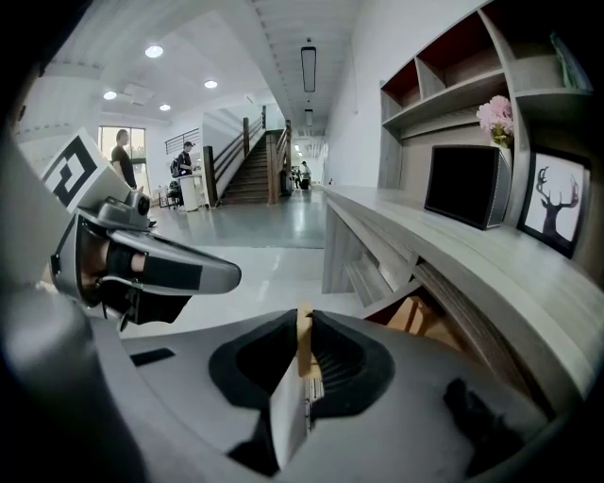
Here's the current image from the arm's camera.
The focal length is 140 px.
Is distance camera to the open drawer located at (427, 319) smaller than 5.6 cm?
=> nope
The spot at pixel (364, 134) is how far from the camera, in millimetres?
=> 1150 mm from the camera.
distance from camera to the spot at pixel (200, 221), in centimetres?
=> I'd estimate 184.0 cm.
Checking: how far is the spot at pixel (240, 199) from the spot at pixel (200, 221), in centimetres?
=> About 111.9 cm apart.
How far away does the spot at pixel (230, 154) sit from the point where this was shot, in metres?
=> The depth is 3.036 m.
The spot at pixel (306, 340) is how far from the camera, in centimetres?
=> I'd estimate 9.7 cm.
